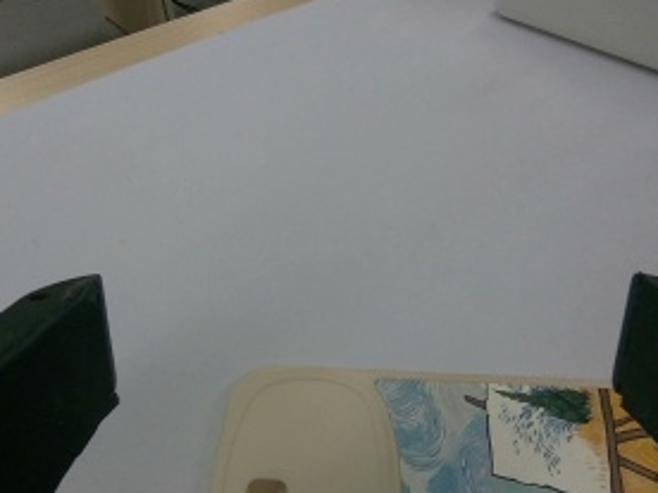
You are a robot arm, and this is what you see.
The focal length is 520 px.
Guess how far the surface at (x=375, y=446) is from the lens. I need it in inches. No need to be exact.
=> It's roughly 7 inches from the lens.
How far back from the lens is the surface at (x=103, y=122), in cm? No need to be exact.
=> 33 centimetres.
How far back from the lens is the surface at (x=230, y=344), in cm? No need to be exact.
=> Approximately 21 centimetres.
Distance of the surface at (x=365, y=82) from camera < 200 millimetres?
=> No.
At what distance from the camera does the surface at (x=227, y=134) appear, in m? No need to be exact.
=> The camera is 0.32 metres from the surface at (x=227, y=134).
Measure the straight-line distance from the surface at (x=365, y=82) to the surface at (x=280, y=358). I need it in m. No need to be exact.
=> 0.22 metres or so.
